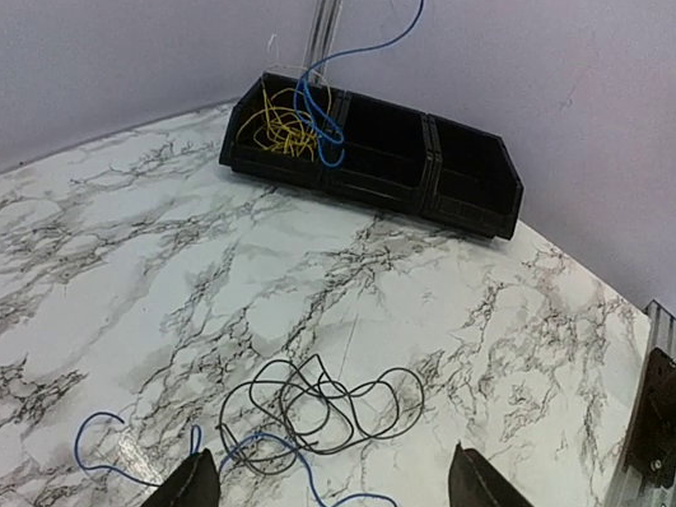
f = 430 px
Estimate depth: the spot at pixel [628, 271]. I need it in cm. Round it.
Roughly 55cm.
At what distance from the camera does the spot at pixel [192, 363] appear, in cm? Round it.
Roughly 32cm.
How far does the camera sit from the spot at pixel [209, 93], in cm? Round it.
Roughly 65cm.
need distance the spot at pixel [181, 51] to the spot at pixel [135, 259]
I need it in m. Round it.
Roughly 0.35m.
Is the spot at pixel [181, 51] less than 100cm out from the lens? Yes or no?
Yes.
